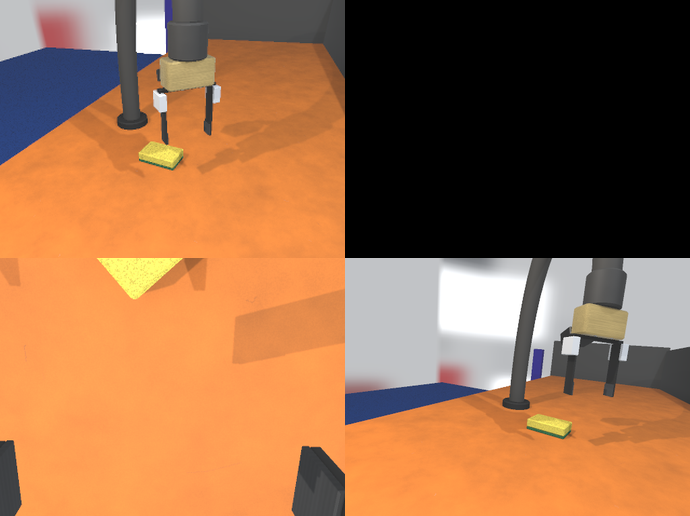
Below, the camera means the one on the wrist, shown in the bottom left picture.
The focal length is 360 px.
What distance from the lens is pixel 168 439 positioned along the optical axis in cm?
22.3

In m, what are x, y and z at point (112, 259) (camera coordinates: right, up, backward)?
(-0.028, 0.058, -0.165)

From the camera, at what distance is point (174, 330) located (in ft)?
0.660

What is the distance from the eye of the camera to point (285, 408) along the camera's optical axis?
0.713 feet

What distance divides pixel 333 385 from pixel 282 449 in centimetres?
4.8

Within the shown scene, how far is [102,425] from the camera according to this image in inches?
8.63

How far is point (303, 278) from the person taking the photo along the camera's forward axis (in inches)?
7.62

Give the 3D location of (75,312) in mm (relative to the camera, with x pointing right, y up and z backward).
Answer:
(-53, 41, -197)

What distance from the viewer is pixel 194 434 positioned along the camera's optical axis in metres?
0.222

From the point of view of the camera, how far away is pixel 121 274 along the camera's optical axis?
167mm

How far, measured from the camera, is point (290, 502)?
0.239m

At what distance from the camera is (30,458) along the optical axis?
22.6 cm

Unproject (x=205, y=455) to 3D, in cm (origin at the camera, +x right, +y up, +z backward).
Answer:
(2.0, -4.3, -22.7)

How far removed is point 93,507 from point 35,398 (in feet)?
0.275
